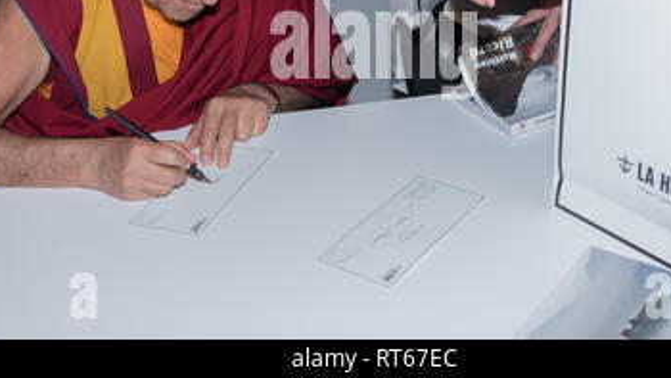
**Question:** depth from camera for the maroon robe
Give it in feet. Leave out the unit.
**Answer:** 5.5

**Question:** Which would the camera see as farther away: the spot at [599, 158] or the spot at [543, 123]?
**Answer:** spot at [543, 123]

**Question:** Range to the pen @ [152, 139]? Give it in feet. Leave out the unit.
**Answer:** 4.8

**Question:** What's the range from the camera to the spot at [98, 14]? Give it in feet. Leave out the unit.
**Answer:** 5.2

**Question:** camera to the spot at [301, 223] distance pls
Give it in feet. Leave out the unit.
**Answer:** 4.4

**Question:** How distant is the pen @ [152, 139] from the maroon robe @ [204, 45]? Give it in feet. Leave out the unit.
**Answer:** 0.8

